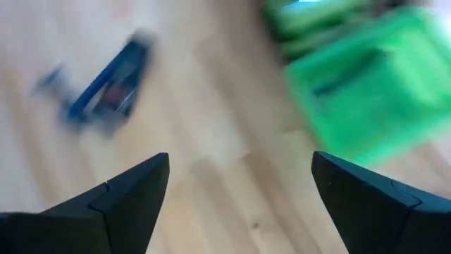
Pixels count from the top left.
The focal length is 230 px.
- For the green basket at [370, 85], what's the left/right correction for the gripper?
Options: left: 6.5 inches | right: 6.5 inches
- right: 6.5 inches
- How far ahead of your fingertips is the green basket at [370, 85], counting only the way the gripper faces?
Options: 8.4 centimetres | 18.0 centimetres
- 18.0 centimetres
